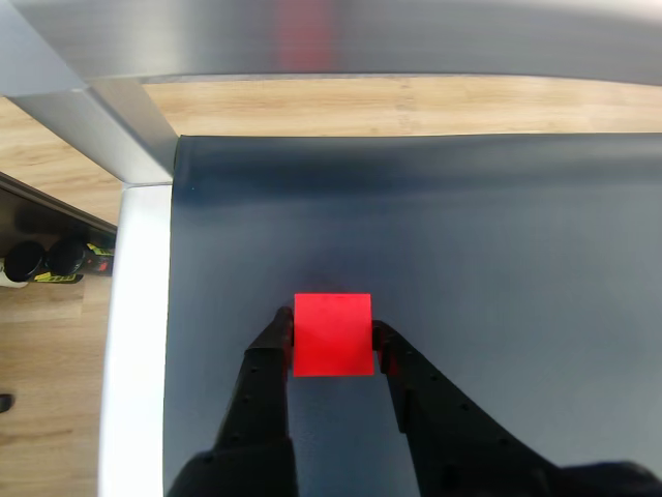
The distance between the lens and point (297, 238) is 7 in.
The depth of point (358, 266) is 7 in.
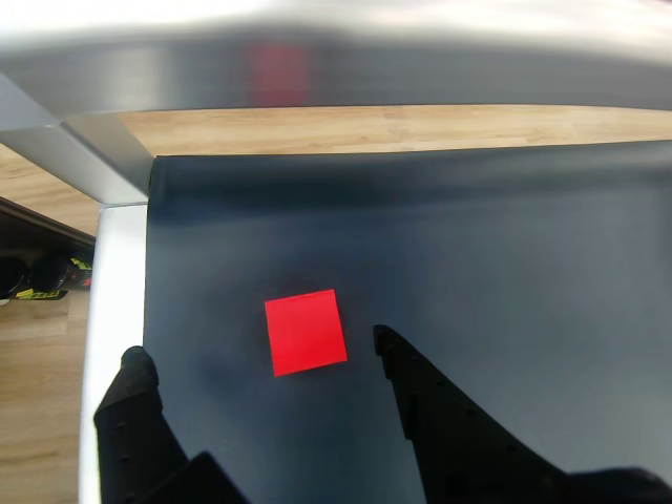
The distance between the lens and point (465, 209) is 7 in.
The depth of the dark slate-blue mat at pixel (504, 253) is 7 in.
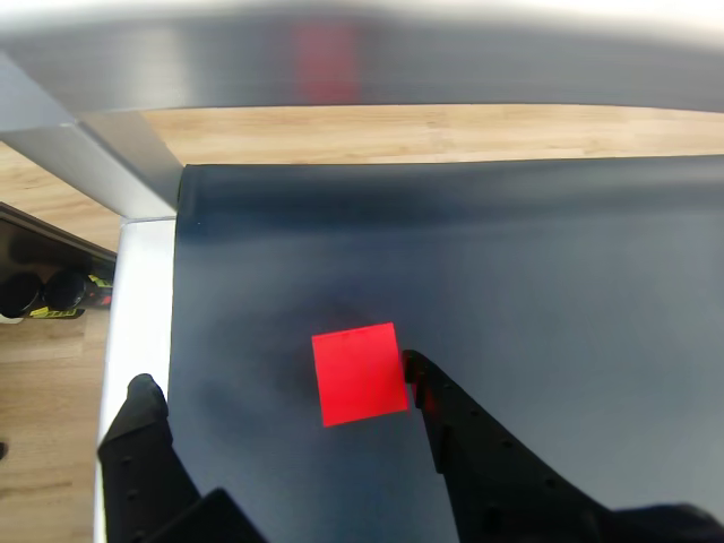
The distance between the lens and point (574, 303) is 7 in.
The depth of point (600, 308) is 7 in.
